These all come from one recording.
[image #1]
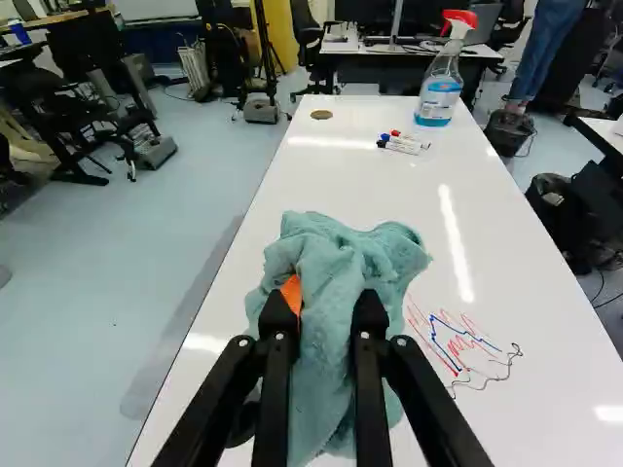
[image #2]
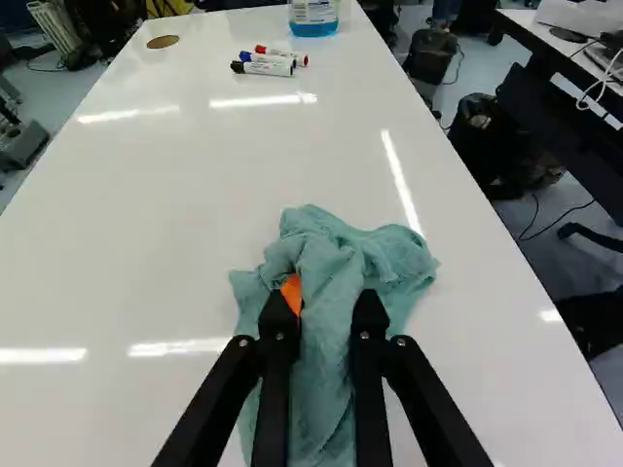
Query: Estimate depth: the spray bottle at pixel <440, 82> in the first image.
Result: 646 mm
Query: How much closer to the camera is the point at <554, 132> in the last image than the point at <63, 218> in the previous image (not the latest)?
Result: 1069 mm
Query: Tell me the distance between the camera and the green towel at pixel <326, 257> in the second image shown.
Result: 174 mm
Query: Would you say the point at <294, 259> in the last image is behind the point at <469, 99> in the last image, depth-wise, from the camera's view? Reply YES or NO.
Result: NO
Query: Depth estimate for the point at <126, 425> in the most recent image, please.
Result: 167 mm
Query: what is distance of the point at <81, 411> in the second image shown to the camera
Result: 171 mm
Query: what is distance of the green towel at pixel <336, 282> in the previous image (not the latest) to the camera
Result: 158 mm
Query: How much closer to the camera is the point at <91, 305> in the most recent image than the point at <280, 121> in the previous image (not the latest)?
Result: 2326 mm
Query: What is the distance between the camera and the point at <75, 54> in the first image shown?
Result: 1714 mm
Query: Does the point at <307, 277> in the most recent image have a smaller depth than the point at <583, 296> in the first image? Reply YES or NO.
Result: YES
